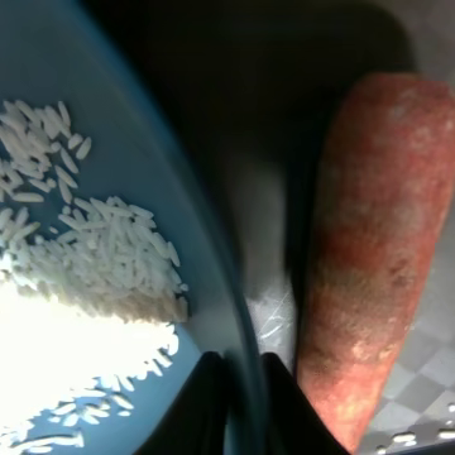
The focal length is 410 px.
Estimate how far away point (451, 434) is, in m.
0.130
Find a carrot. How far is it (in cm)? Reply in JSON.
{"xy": [393, 144], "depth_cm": 7.0}
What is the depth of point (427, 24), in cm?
8.4
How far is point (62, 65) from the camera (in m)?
0.083
